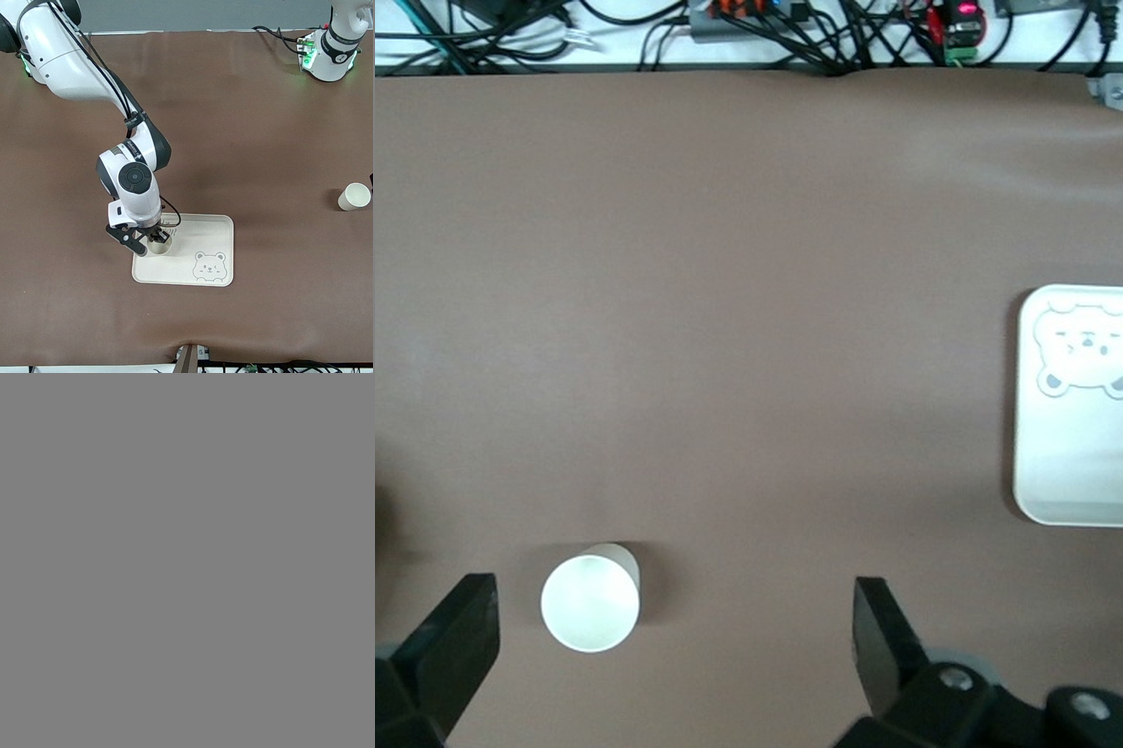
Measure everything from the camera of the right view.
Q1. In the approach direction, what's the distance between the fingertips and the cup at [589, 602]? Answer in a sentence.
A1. Projected onto the approach axis, the distance from the fingertips to the cup at [589, 602] comes to 305 millimeters.

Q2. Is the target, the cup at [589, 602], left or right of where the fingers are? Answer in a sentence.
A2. The cup at [589, 602] is positioned to the gripper's left.

